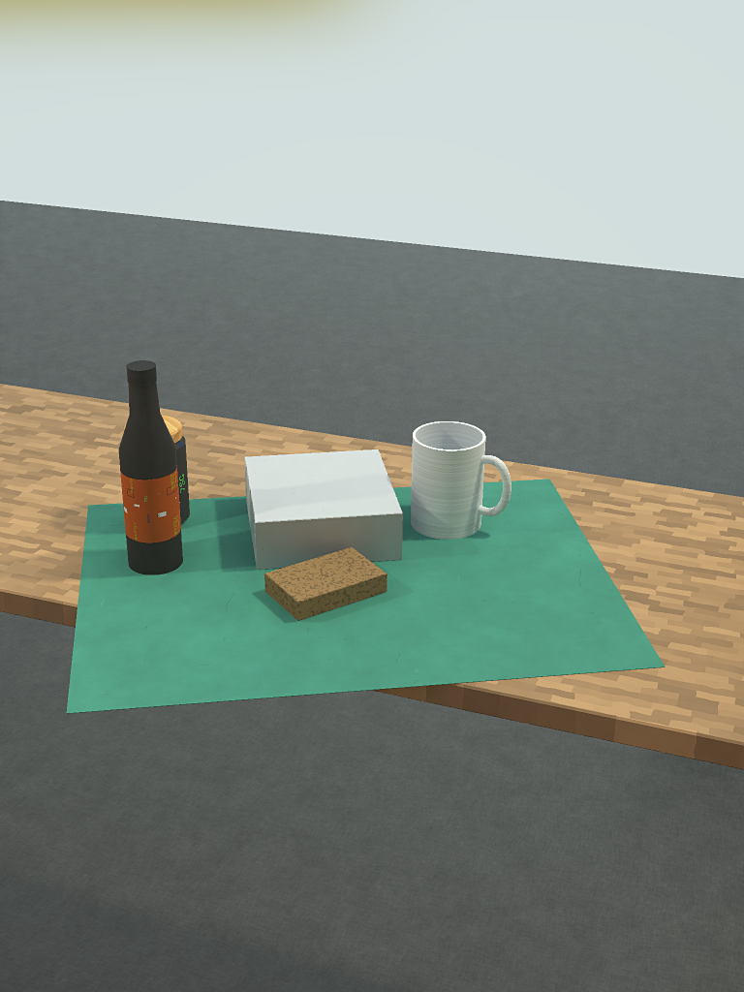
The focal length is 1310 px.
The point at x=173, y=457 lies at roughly 4.5 ft from the camera.
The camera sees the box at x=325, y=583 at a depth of 4.5 ft.
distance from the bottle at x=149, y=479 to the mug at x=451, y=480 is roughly 1.1 ft
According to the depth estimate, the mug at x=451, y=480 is 4.8 ft from the camera.
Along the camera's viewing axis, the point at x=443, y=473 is 4.8 ft out.
